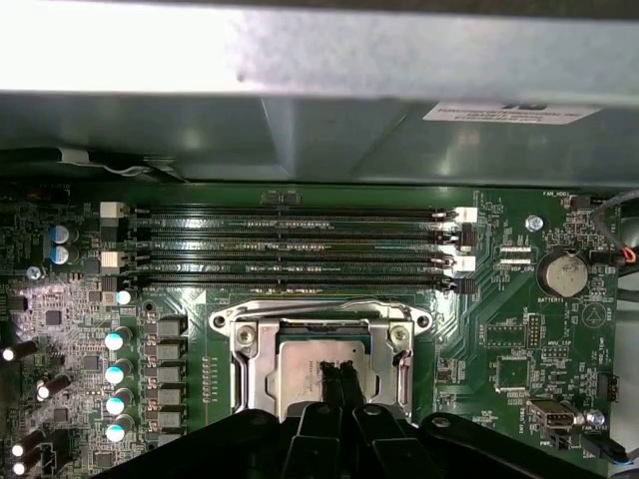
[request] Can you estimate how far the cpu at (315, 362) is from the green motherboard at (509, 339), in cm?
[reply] Just about 9.6 cm.
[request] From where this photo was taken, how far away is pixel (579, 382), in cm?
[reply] Its depth is about 19.4 cm.
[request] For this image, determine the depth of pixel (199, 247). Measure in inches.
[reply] Roughly 7.1 in.
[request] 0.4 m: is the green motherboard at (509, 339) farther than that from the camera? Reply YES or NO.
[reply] NO
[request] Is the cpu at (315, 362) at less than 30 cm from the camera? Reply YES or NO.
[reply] YES
